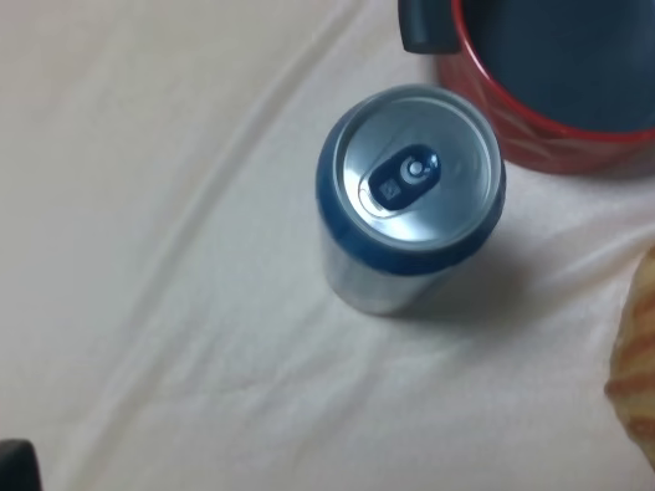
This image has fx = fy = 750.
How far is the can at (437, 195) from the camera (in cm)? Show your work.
Actual size ≈ 6.1 cm
Endpoints: (318, 208), (503, 189)
Apparent size = √((503 - 318)² + (208 - 189)²) = 186 px
Distance from the camera = focal length × actual size / apparent size = 750 × 6.1 / 186 = 24.6 cm
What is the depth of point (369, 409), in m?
0.40
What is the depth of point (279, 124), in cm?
42.0
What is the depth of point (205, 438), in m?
0.40
